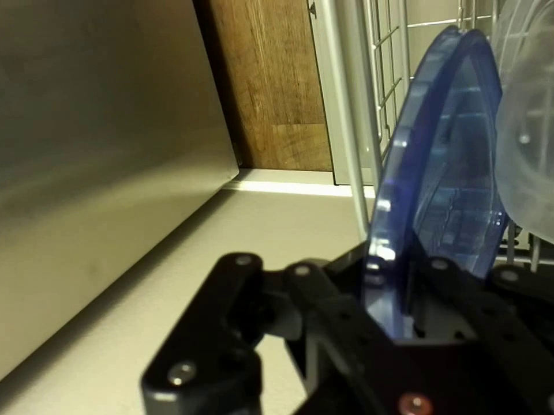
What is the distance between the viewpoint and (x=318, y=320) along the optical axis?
99mm

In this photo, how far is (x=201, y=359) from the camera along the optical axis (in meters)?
0.09

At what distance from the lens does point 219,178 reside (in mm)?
928

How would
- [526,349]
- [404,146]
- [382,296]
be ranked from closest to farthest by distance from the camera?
[526,349] < [382,296] < [404,146]

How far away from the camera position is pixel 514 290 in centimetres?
11.0

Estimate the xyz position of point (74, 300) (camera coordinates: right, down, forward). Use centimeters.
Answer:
(-28.4, 13.2, 62.3)

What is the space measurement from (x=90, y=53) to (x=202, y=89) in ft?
0.85

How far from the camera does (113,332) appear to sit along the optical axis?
644 millimetres

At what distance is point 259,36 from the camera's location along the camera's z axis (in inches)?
34.76

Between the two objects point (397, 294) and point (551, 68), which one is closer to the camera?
point (397, 294)

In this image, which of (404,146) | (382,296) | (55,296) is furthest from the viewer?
(55,296)

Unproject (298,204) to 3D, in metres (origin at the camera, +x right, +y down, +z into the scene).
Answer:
(0.045, -0.005, 0.878)

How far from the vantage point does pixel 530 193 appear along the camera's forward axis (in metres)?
0.21

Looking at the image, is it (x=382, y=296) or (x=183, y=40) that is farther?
(x=183, y=40)

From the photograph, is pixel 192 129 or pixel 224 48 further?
pixel 224 48

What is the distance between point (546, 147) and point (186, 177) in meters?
0.70

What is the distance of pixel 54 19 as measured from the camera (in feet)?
1.91

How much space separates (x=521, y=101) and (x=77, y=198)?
58.3 cm

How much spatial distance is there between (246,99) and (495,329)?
0.93 m

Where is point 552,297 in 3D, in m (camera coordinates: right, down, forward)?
(0.072, 0.024, 0.105)

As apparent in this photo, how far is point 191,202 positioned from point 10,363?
395 millimetres

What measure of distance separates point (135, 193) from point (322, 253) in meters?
0.33

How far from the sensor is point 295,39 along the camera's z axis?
0.85 metres
